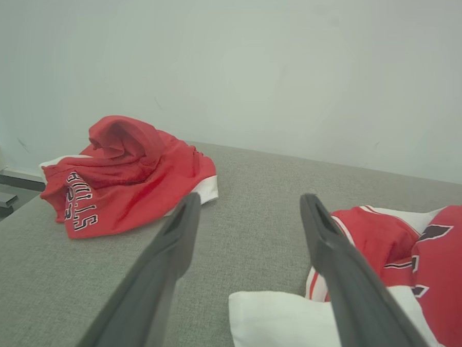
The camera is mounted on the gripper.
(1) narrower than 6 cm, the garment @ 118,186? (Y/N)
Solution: N
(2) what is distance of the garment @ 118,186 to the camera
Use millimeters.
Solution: Roughly 269 mm.
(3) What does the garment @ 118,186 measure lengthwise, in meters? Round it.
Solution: around 0.19 m
